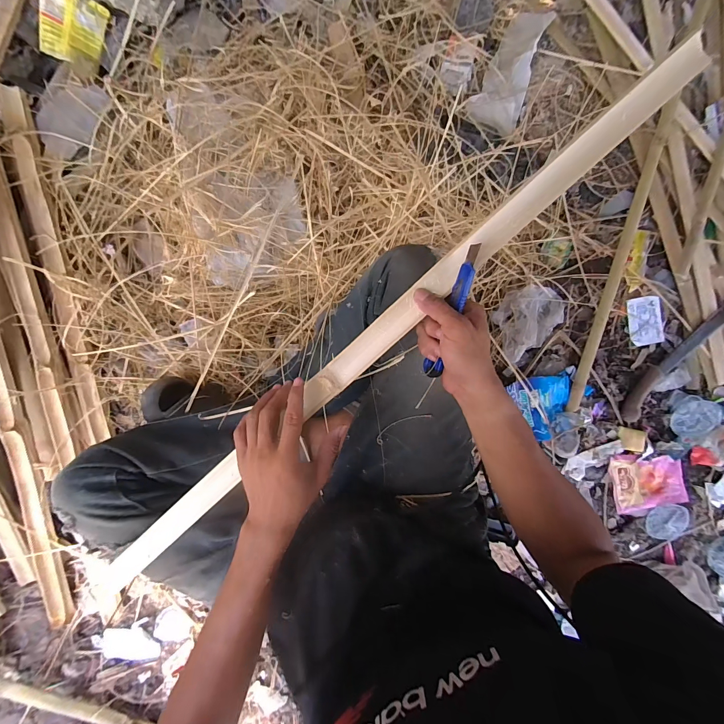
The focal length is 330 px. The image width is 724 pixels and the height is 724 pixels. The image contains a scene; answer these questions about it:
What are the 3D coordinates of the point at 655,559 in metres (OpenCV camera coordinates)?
(0.671, 0.453, 0.732)

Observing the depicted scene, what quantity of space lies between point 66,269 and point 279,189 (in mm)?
428

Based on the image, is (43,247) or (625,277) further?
(625,277)

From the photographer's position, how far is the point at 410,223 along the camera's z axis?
1.938 feet

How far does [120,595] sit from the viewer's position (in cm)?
65.9

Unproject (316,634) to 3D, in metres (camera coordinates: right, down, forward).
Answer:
(-0.052, 0.314, 0.375)

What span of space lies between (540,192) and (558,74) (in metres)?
0.622

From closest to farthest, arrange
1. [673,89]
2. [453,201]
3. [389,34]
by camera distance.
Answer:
1. [673,89]
2. [453,201]
3. [389,34]

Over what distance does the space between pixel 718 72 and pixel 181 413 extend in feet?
4.306

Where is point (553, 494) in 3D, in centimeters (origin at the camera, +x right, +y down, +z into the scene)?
(21.2, 14.7, 35.8)

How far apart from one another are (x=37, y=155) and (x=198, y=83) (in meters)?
0.335

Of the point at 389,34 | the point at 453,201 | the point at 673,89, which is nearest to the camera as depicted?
the point at 673,89

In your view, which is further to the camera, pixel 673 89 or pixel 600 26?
pixel 600 26

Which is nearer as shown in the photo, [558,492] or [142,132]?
[558,492]

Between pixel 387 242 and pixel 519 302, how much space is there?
1.057 ft

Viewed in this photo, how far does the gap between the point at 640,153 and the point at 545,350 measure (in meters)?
0.463

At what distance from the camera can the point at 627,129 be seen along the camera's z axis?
0.339 meters

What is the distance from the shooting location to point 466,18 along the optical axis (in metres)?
0.699

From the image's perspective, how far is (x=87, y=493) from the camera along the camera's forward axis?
45.7 cm

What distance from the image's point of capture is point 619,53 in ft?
2.238

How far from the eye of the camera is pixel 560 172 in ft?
1.140

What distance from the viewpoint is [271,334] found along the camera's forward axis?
2.254 feet

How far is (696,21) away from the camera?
0.666 m
